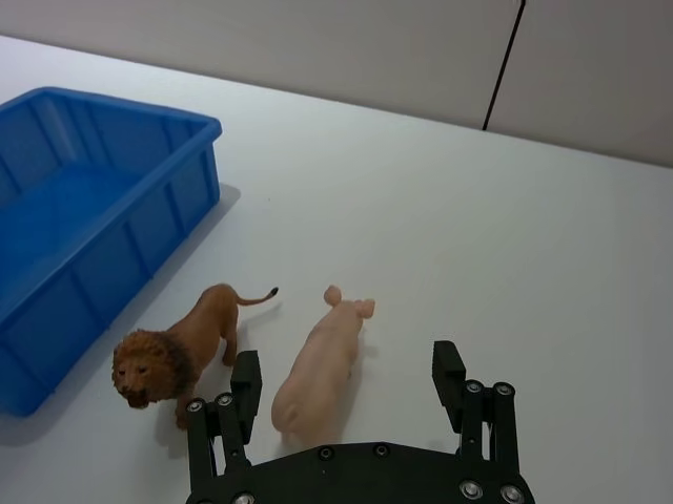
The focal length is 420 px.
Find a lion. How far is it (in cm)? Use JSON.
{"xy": [172, 353], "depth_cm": 18.6}
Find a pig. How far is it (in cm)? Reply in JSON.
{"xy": [321, 356], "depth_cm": 21.3}
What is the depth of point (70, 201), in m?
0.36
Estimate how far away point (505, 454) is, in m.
0.13
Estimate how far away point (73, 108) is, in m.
0.36
